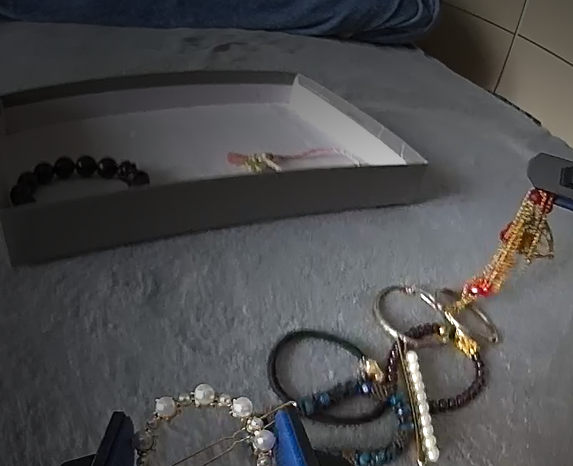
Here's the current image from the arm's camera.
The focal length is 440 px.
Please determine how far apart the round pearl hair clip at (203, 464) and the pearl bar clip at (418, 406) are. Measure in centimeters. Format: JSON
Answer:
{"answer_cm": 9.7}
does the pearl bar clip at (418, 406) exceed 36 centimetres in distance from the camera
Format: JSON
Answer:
{"answer": false}
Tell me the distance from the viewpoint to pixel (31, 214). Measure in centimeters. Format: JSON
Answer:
{"answer_cm": 17.6}
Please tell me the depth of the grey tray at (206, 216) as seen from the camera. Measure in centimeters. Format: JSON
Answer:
{"answer_cm": 23.7}
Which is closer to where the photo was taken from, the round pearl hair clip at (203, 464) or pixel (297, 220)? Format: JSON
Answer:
{"answer": "round pearl hair clip at (203, 464)"}
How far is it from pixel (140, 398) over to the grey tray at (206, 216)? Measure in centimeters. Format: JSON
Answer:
{"answer_cm": 11.2}
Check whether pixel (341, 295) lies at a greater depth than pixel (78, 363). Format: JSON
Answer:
{"answer": true}
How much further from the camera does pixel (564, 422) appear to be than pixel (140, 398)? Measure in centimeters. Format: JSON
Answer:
{"answer_cm": 4.2}
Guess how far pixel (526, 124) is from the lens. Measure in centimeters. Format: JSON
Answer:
{"answer_cm": 76.2}
